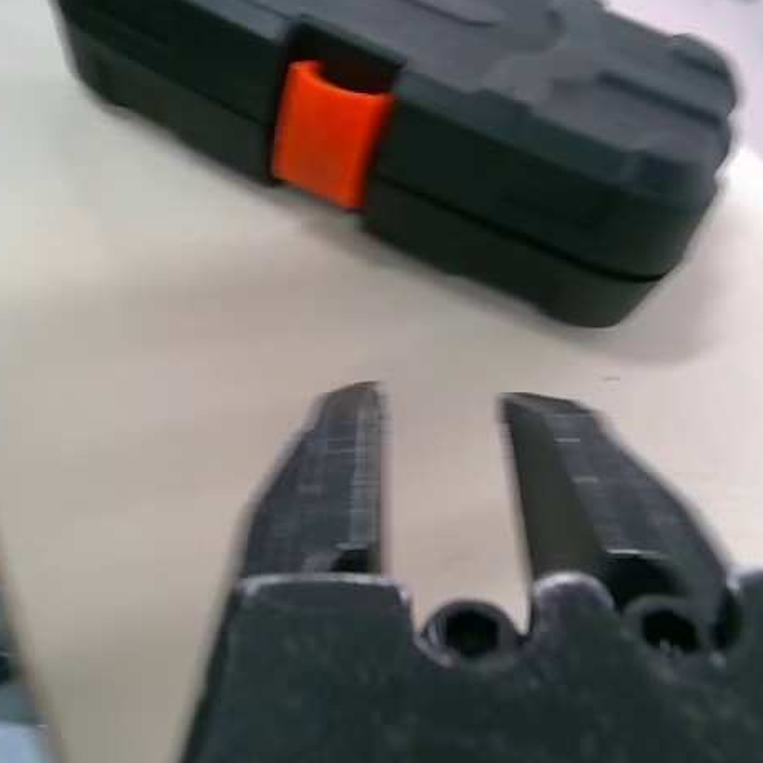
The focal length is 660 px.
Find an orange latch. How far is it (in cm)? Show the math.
Location: (331, 125)
Edge pixels: (310, 190), (339, 89)
Size in the image = sqrt((339 - 310)^2 + (190 - 89)^2) = 105 px
Physical size ≈ 3.4 cm
Depth = focal length * physical size / size in the image = 660 * 3.4 / 105 = 21.4 cm
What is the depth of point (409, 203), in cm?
20.9
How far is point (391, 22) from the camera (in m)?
0.20
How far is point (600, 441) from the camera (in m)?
0.09
